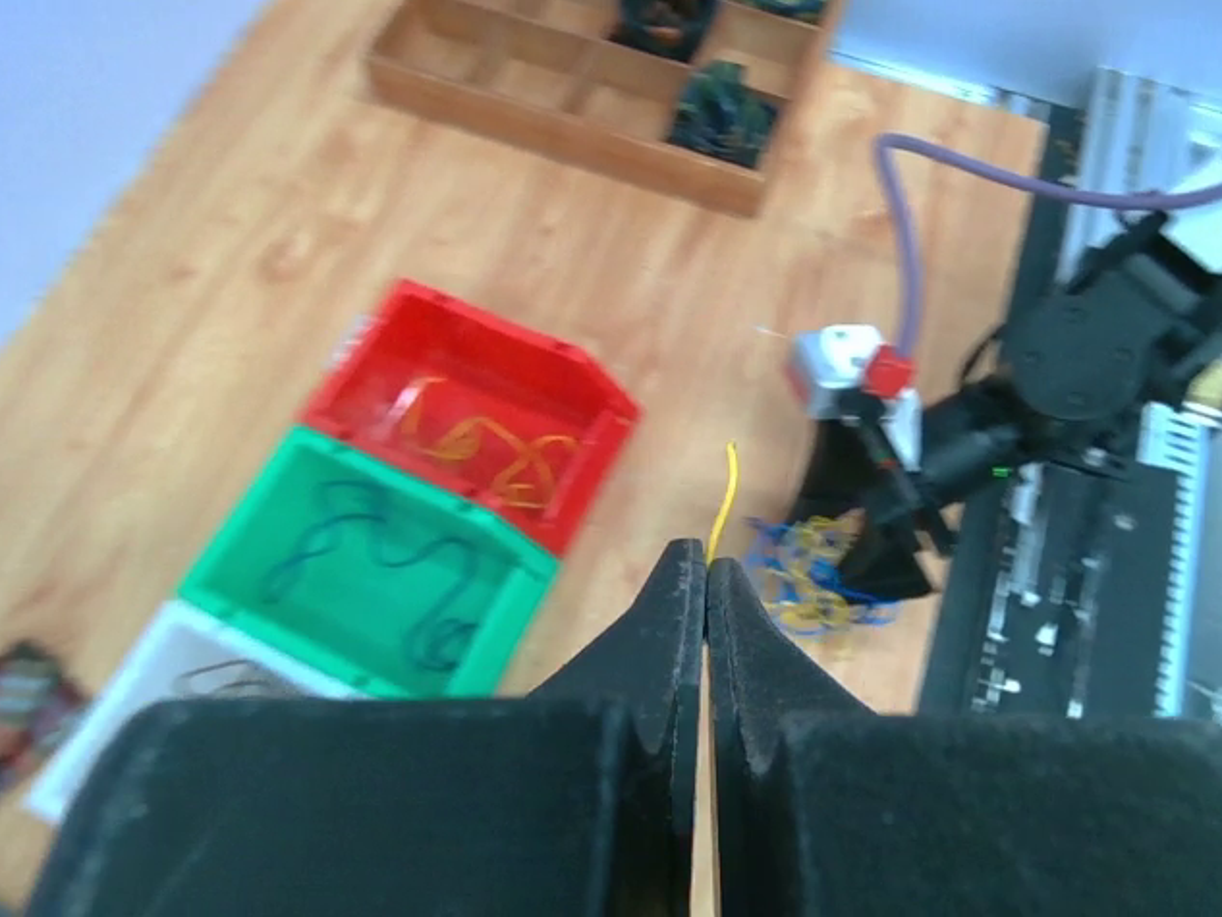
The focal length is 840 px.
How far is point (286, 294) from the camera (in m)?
0.64
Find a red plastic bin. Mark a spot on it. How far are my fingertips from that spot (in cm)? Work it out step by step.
Where the fingertips would meet: at (705, 566), depth ≈ 14.9 cm
Red plastic bin: at (446, 367), depth ≈ 61.2 cm
Ahead = object depth − fingertip depth = 61.2 − 14.9 = 46.3 cm
Right of the fingertips ≈ -19.2 cm
Down from the fingertips ≈ -8.8 cm
Distance = √(ahead² + right² + down²) = √(46.3² + (-19.2)² + (-8.8)²) = 50.9 cm
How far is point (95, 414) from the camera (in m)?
0.59
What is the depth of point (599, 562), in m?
0.57
